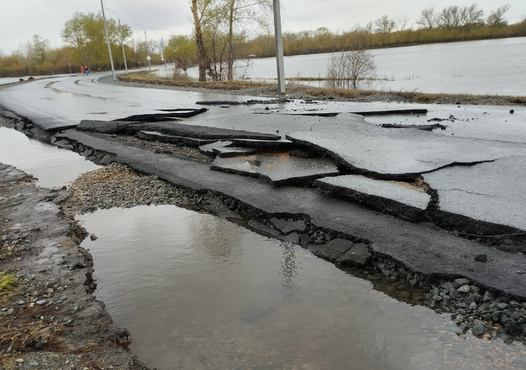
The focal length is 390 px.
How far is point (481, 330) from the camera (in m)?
2.809
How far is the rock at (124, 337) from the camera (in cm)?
289.8
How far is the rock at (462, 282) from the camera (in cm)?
319.3
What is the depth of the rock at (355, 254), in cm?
384.8
